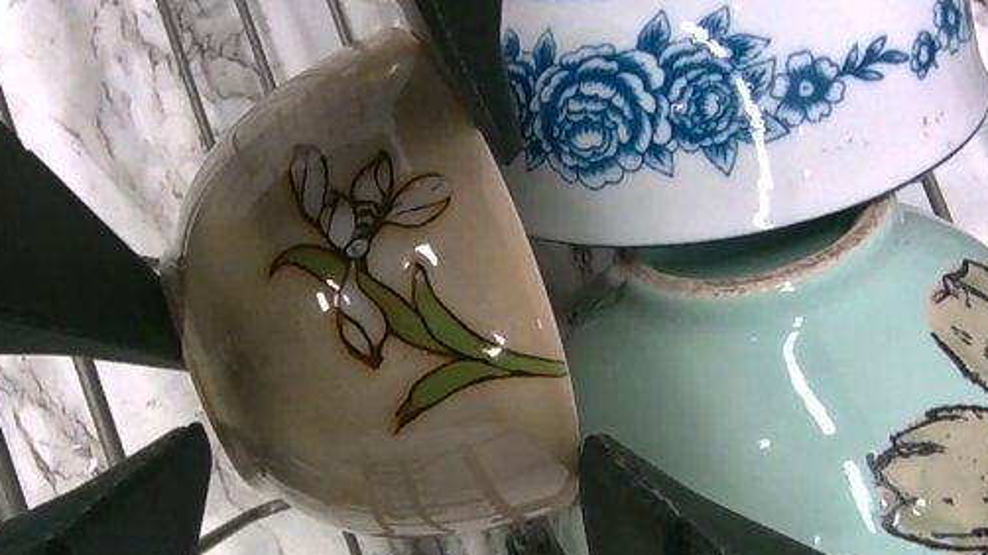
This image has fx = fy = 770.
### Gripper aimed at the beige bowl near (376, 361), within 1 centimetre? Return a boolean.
False

